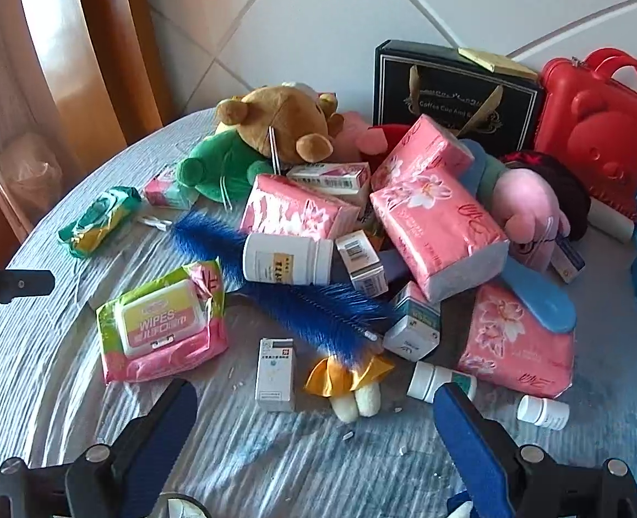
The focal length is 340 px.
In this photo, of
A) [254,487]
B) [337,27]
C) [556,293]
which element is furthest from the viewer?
[337,27]

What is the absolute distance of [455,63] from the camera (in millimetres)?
440

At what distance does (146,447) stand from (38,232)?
2.206 ft

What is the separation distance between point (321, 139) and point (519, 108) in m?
0.343

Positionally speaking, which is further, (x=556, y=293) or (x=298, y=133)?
(x=298, y=133)

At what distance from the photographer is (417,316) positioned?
0.907ft

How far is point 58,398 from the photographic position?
0.282 meters

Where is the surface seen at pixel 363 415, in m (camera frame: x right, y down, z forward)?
(0.039, 0.132, 0.265)

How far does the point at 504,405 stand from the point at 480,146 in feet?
1.000

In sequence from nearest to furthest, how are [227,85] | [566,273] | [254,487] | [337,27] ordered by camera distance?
[254,487], [566,273], [337,27], [227,85]

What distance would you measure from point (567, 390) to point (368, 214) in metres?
0.308

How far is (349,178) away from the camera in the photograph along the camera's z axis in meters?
0.381

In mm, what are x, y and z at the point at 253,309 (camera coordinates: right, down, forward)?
(-70, 54, 360)

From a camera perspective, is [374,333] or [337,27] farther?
[337,27]

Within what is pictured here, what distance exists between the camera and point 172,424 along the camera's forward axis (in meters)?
0.089

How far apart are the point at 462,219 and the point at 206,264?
0.839 feet

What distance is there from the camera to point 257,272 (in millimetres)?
300

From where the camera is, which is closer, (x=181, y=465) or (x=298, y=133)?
(x=181, y=465)

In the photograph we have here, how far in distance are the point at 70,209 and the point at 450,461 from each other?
0.734m

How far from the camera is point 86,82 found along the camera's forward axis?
65.8 centimetres

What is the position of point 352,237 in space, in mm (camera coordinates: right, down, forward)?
(33, -22, 336)

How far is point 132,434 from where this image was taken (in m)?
0.074

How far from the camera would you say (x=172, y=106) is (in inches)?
31.07
